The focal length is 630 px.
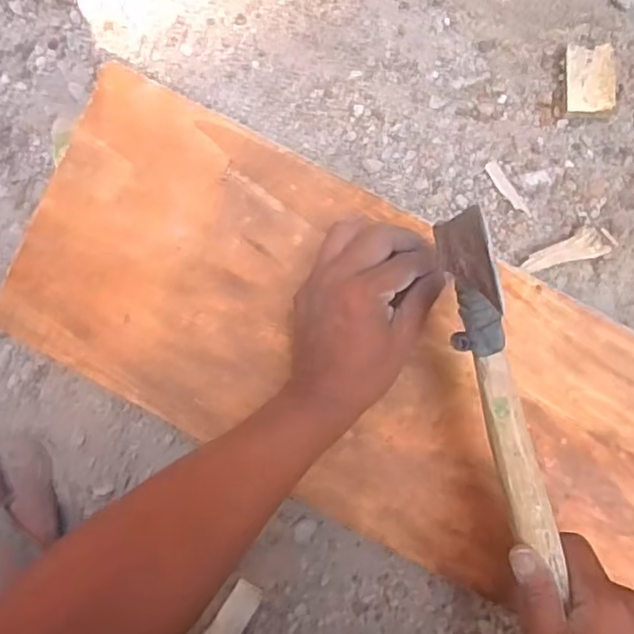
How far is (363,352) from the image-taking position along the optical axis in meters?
0.413

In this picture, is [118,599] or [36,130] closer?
[118,599]

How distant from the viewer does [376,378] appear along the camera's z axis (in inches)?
16.60

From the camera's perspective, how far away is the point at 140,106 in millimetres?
473

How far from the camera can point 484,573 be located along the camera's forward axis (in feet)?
1.538

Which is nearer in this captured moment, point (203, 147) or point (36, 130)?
point (203, 147)

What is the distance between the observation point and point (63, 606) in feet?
0.857

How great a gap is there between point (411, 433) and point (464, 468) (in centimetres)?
4.8

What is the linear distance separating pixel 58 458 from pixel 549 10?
544mm

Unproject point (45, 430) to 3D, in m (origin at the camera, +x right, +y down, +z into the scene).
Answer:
(-0.216, 0.090, 0.507)

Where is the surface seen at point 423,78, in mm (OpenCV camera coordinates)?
(89, -198, 517)

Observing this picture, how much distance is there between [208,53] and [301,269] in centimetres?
20.6

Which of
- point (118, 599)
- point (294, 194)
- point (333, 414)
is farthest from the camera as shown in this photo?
point (294, 194)

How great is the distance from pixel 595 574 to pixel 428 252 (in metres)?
0.224

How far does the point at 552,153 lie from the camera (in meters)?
0.511

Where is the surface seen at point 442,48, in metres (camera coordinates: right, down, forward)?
(0.105, -0.224, 0.519)

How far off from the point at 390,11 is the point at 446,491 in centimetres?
39.3

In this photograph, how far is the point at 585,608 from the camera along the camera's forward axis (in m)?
0.352

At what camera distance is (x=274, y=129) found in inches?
20.22

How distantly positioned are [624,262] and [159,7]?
436 mm

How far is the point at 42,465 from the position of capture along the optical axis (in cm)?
49.5

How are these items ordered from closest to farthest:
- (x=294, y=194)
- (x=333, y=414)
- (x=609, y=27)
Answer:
(x=333, y=414), (x=294, y=194), (x=609, y=27)

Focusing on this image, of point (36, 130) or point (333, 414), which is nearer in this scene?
point (333, 414)
